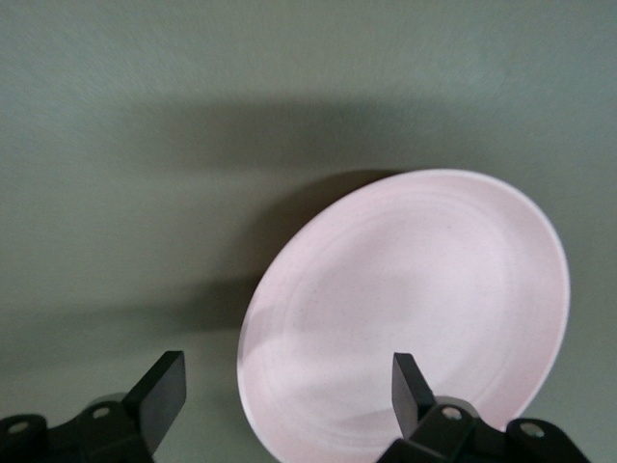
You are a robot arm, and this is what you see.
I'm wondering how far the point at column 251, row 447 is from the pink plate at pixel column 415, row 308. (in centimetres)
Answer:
14.0 cm.
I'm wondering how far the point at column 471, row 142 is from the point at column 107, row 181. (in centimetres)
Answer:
19.5 cm.
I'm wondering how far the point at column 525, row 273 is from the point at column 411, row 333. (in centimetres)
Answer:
8.1 cm.
